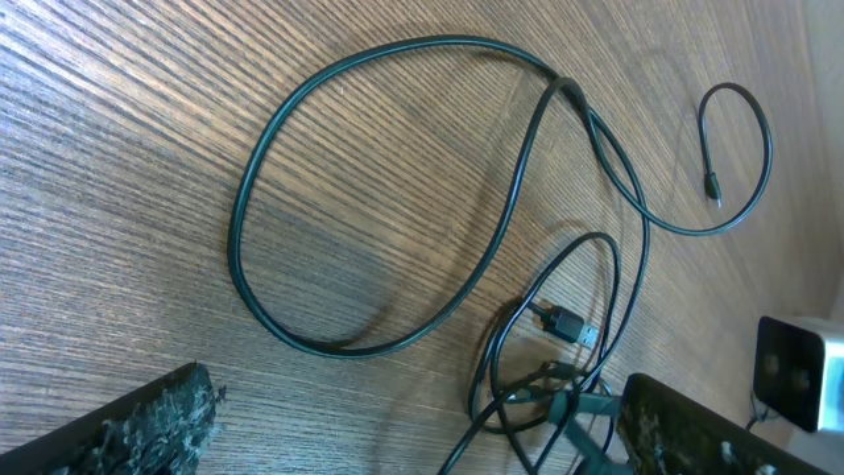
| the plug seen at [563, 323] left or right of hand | Right. |
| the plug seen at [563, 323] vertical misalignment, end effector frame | 67 mm down. |
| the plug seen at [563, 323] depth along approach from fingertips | 112 mm. |
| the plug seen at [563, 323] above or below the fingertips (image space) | Above. |
